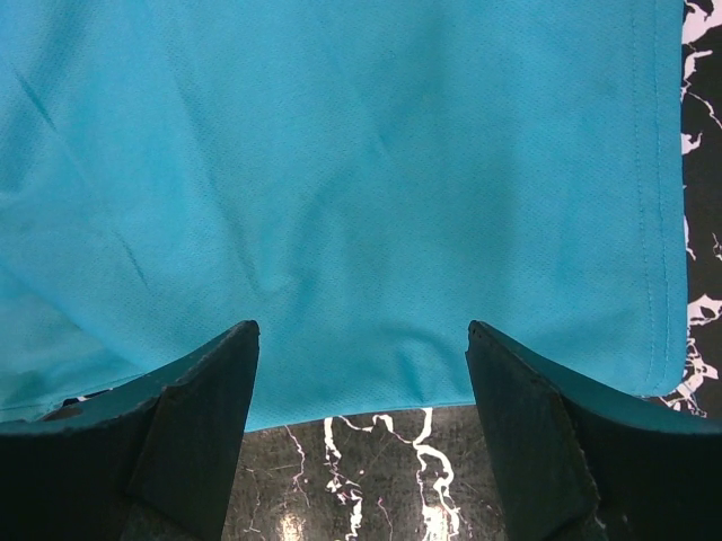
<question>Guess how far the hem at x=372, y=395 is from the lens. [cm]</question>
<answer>20.9</answer>
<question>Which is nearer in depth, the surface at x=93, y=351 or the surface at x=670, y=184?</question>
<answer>surface at x=670, y=184</answer>
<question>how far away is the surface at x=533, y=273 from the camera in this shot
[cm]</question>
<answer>20.8</answer>
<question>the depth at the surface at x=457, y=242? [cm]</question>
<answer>20.7</answer>
